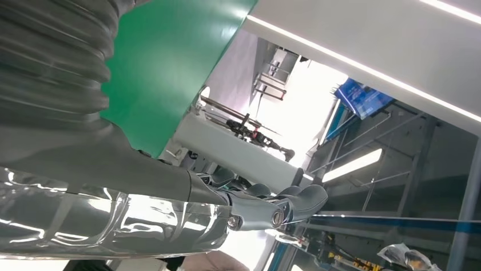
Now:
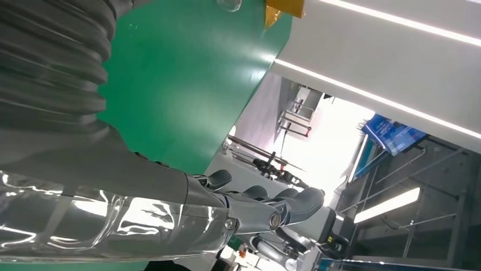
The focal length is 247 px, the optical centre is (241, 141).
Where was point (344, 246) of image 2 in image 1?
hidden
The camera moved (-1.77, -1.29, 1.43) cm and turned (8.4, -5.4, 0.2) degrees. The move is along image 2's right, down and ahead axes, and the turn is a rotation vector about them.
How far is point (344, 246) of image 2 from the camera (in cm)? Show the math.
In image 1: hidden, so can't triangulate
Estimated depth ≈ 137.8 cm
